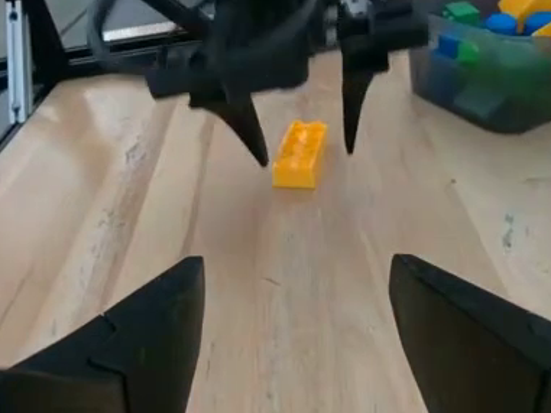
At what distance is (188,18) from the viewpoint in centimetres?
56.3

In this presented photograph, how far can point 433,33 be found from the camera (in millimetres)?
390

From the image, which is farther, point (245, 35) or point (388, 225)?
point (388, 225)

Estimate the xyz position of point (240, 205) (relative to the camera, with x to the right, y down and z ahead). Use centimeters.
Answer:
(-2.7, -0.1, 35.5)

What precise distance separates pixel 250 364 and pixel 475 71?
0.916ft

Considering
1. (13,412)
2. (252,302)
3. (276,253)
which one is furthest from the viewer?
(276,253)

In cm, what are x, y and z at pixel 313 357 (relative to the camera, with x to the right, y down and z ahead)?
(1.9, 7.9, 24.9)

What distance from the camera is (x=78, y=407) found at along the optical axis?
0.153 feet

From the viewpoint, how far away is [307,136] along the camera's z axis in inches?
15.00

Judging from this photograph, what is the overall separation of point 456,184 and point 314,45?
164 mm

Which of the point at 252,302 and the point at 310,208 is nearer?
the point at 252,302

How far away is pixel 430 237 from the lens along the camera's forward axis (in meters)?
0.305

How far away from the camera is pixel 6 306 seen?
0.995ft

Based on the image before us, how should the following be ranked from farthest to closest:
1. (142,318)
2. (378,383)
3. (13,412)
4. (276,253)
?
(276,253)
(378,383)
(142,318)
(13,412)

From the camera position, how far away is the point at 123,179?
40.2 centimetres

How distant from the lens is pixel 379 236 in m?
0.312

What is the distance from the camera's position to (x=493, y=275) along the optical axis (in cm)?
27.6

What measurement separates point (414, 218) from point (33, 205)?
307 millimetres

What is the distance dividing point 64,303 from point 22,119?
319 mm

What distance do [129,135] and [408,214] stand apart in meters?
0.286

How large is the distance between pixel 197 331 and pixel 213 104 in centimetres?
24.6

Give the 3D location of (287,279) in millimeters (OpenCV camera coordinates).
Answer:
(7, 45, 293)

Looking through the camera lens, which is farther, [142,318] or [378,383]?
[378,383]
